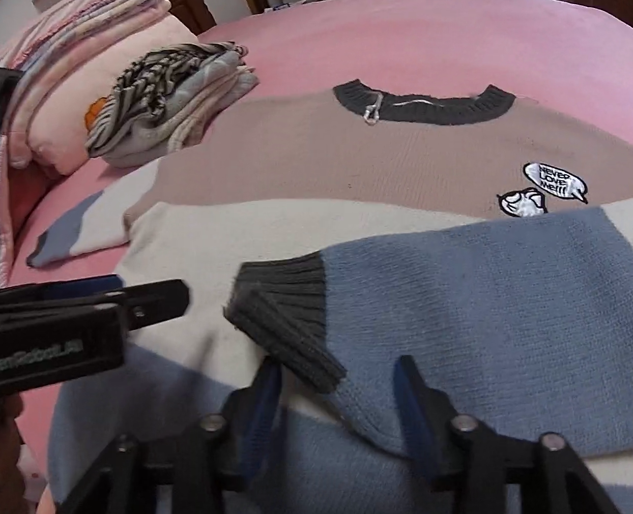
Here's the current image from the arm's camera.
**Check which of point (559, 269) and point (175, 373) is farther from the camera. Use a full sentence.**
In terms of distance to the camera, between point (559, 269) and point (175, 373) the larger belongs to point (175, 373).

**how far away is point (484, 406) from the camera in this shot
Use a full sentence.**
The camera sees point (484, 406) at a depth of 10.2 cm.

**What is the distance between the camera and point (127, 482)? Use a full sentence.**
From the viewpoint of this photo, point (127, 482) is 4.9 cm away.

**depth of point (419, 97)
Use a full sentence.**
Point (419, 97) is at a depth of 25.7 cm.

